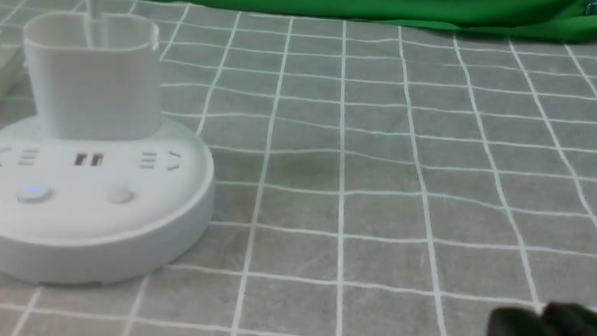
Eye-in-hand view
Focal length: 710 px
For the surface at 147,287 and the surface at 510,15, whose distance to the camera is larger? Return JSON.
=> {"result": "surface at 510,15"}
